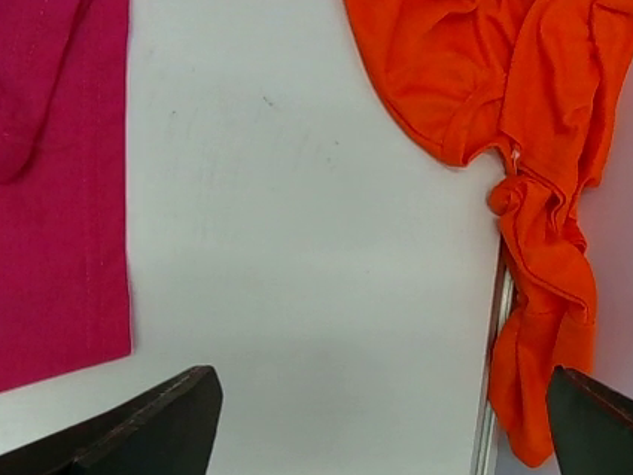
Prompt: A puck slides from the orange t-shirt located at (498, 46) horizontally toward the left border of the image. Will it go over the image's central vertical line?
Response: Yes.

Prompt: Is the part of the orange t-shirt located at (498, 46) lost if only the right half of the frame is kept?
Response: No.

